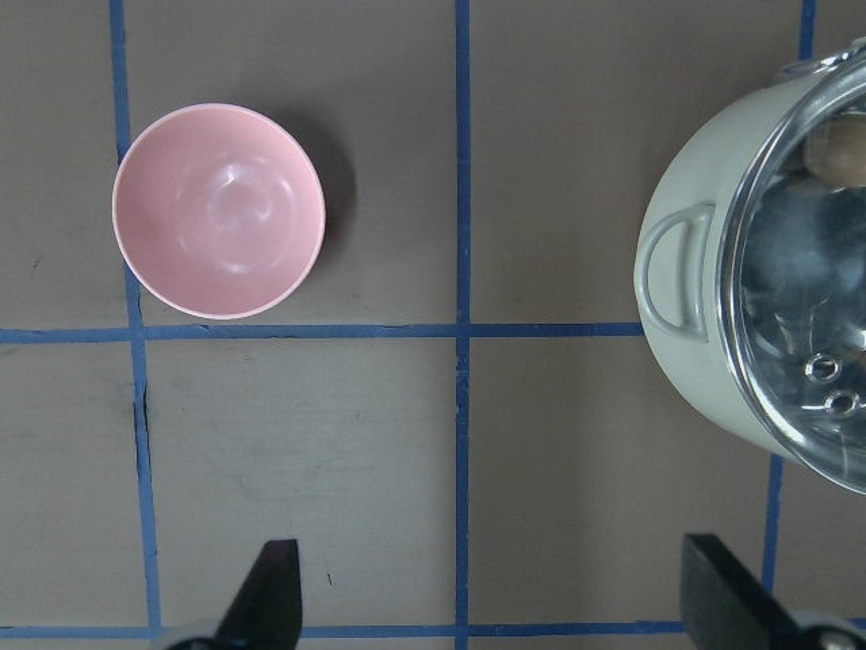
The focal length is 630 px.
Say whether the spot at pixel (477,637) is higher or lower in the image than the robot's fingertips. lower
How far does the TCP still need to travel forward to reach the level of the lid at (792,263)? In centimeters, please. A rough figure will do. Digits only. 26
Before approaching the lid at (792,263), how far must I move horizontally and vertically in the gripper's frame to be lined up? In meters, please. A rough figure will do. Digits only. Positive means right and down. (+0.22, -0.07)
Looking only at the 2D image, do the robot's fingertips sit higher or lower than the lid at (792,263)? lower
